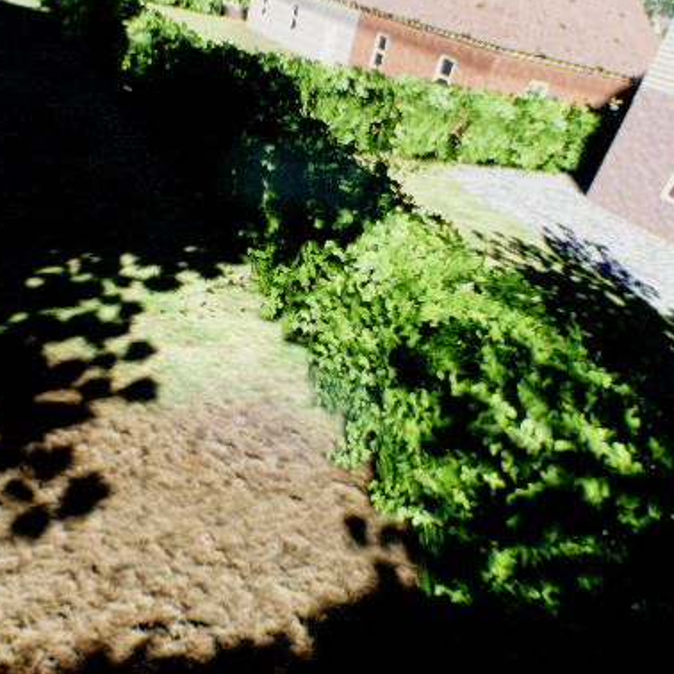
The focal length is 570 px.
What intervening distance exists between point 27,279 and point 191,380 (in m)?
2.78

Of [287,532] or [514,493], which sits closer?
[514,493]

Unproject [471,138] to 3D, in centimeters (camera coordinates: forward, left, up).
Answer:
(1771, -414, 628)

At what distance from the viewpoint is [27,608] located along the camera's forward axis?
400 centimetres

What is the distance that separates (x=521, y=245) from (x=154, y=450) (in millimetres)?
10236

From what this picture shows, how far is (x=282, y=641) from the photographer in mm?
4386

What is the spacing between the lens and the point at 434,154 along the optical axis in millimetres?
18015

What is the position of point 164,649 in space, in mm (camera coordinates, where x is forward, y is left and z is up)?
(4084, 1207, -2127)

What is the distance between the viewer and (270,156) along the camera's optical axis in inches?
286

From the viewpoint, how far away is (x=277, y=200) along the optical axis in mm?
7519

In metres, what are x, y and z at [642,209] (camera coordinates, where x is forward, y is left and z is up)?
(16.95, -8.71, 3.77)

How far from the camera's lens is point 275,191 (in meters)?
7.14

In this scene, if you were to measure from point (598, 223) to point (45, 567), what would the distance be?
16.1 m

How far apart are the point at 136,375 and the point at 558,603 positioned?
14.5 feet

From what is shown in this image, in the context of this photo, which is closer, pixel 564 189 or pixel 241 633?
pixel 241 633

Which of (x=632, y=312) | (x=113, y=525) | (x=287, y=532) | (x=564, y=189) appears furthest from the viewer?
(x=564, y=189)

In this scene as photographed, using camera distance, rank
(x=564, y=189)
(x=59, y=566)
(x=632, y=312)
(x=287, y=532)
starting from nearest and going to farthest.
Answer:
1. (x=59, y=566)
2. (x=287, y=532)
3. (x=632, y=312)
4. (x=564, y=189)

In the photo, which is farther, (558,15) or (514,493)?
(558,15)

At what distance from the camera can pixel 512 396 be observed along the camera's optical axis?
13.7 feet

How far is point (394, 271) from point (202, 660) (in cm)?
337

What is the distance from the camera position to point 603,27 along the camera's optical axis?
79.7 feet

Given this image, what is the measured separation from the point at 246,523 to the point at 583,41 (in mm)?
25104

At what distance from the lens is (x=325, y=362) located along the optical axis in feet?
20.0
